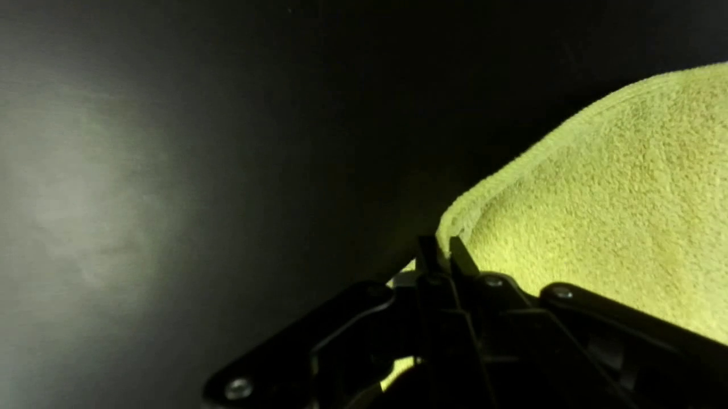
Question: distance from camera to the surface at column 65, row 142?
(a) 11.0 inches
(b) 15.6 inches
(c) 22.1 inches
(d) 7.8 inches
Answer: d

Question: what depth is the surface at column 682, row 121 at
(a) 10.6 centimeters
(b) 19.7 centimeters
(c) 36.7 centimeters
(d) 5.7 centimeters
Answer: b

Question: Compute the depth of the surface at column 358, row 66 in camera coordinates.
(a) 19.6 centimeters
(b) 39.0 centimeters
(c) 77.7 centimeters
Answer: a

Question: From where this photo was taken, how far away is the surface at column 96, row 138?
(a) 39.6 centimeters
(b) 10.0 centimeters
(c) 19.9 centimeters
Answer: c

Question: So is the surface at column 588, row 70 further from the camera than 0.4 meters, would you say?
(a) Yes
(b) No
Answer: b

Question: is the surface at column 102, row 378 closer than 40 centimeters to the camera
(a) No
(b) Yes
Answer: b

